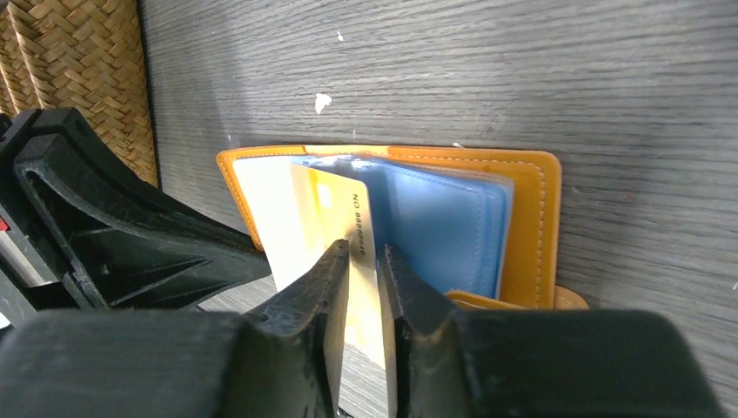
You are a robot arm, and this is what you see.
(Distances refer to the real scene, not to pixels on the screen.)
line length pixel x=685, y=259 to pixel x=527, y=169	4.2 cm
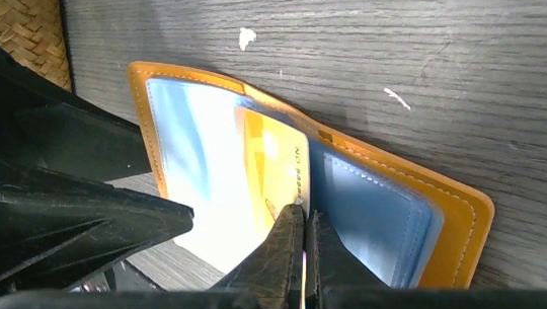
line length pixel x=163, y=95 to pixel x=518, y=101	13.9 cm
